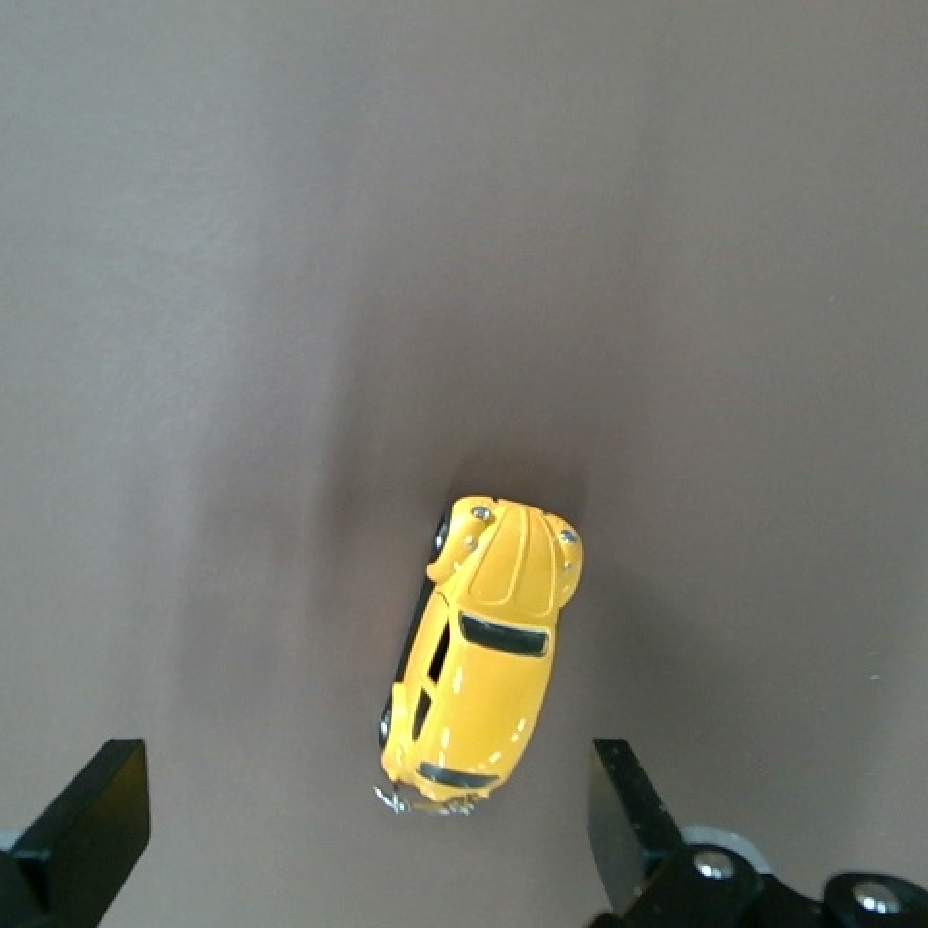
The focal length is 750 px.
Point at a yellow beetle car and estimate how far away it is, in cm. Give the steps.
Position in the image: (457, 724)
Edges: (407, 641), (548, 684)
Apparent size = √((548 - 407)² + (684 - 641)²) = 147 px
Actual size ≈ 4.9 cm
Distance from the camera = focal length × actual size / apparent size = 750 × 4.9 / 147 = 25.0 cm
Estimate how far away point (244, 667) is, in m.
0.25
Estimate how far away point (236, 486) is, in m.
0.24
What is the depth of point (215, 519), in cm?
24.3
